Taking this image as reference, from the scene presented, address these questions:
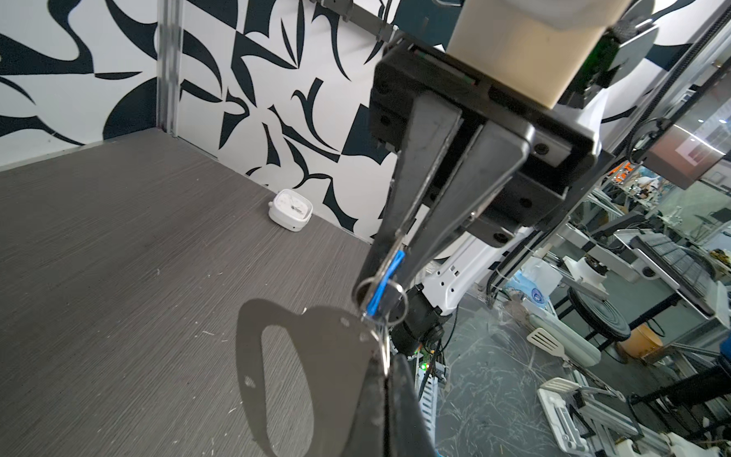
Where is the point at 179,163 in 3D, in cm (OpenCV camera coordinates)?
(-45.0, -15.0, 70.0)

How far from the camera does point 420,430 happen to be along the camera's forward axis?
0.07 metres

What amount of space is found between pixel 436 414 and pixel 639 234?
0.51 m

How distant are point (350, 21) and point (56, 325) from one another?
2.213ft

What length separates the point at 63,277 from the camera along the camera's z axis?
430 mm

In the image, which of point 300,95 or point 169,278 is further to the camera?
point 300,95

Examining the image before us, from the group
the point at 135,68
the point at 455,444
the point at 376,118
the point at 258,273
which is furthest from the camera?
the point at 135,68

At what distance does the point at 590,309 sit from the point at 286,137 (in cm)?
161.2

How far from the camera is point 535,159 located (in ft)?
0.39

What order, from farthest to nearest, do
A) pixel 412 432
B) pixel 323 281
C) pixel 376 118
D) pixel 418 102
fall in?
1. pixel 323 281
2. pixel 376 118
3. pixel 418 102
4. pixel 412 432

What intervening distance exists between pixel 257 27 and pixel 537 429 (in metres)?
1.01

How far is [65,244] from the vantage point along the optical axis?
0.46 meters

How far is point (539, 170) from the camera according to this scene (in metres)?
0.12

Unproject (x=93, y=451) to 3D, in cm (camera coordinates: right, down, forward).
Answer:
(-28.6, 21.9, 32.5)

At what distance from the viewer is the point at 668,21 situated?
1.500ft

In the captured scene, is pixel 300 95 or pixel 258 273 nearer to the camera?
pixel 258 273

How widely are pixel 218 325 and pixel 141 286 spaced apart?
0.13 metres

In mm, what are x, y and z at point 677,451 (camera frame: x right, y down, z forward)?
(720, 481, 605)

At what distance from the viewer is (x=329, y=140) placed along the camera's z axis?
72.6 centimetres

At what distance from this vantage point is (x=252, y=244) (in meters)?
0.60

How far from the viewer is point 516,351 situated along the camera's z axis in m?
0.68

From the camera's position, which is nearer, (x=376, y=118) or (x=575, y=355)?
(x=376, y=118)

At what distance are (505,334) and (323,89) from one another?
2.447ft
